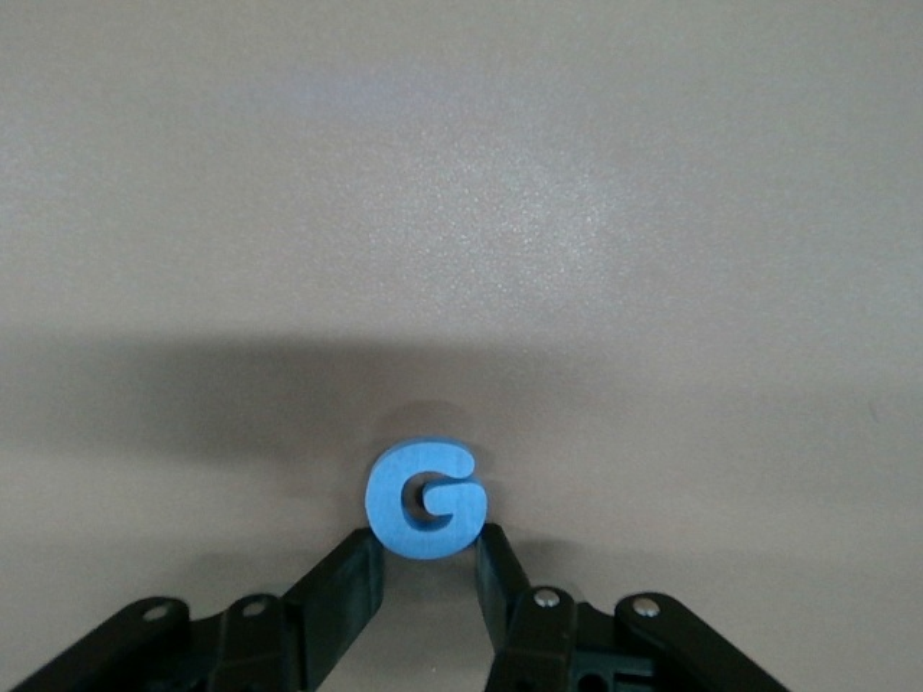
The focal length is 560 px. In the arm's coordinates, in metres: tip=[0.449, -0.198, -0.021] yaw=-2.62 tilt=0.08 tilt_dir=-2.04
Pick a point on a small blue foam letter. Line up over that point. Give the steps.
Small blue foam letter: at (453, 498)
Spot straight below the gripper: (428, 551)
Error right in the image ~ 0.007 m
Error up in the image ~ 0.022 m
Image right, in the arm's axes = (cos(yaw), sin(yaw)) = (cos(-2.62), sin(-2.62)) = (-0.867, -0.498)
Image up, in the arm's axes = (-sin(yaw), cos(yaw)) = (0.498, -0.867)
Move = error right * image right + error up * image up = 0.007 * (-0.867, -0.498) + 0.022 * (0.498, -0.867) = (0.005, -0.023) m
Target = tip + move = (0.449, -0.198) + (0.005, -0.023) = (0.454, -0.221) m
Distance to move = sqrt(0.005**2 + (-0.023)**2) = 0.024 m
Already lined up (within 0.02 m)? 0.024 >= 0.02, so no
